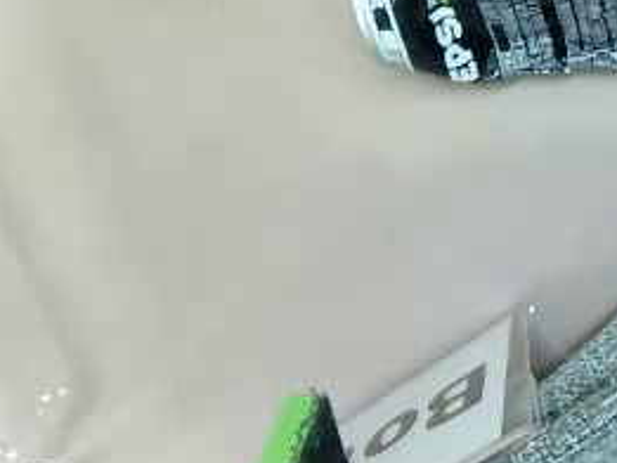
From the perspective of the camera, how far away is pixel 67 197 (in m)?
0.305

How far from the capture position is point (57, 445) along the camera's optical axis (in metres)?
0.305

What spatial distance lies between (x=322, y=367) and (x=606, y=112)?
115 mm

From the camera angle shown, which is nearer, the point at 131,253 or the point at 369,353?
the point at 369,353

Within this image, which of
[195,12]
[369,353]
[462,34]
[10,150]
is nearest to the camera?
[462,34]

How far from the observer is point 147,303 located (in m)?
0.290

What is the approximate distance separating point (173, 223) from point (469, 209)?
0.329 ft

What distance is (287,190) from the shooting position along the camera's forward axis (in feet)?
0.886

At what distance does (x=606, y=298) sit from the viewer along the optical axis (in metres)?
0.231

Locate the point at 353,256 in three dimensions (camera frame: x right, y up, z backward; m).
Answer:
(0.014, -0.008, -0.261)

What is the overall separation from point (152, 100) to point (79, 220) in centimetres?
5.2

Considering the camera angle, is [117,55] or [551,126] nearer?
[551,126]

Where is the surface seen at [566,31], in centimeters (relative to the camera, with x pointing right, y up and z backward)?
(6.7, 5.2, -21.2)

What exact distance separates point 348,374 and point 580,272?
0.252 ft

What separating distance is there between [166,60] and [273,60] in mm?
41

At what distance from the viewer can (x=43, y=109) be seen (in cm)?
31.1

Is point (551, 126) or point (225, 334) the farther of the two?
point (225, 334)

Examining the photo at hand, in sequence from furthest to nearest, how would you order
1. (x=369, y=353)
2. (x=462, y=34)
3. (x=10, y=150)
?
(x=10, y=150) → (x=369, y=353) → (x=462, y=34)

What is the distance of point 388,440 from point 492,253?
0.214 ft

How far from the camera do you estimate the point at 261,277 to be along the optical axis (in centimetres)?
27.3

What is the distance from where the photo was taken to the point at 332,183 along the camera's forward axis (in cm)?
26.4

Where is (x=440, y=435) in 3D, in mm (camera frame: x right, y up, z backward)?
(29, -47, -189)

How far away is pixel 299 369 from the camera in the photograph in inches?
10.53
